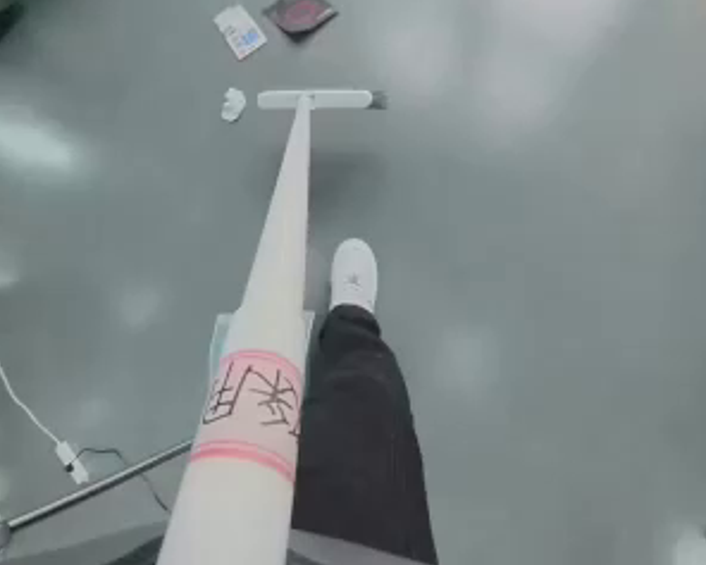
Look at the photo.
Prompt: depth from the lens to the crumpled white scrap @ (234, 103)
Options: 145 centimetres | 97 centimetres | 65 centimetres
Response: 97 centimetres

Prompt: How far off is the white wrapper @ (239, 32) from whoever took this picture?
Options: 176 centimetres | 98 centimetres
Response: 98 centimetres

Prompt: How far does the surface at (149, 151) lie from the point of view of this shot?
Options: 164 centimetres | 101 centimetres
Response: 101 centimetres

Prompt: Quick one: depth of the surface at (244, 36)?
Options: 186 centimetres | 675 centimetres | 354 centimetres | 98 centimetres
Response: 98 centimetres

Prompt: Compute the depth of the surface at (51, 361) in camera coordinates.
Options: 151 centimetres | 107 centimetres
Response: 107 centimetres

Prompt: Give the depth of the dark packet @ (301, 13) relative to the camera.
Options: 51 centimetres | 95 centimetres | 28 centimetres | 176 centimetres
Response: 95 centimetres

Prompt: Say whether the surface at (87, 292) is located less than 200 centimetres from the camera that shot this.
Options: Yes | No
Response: Yes

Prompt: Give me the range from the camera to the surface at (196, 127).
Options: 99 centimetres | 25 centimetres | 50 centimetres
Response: 99 centimetres

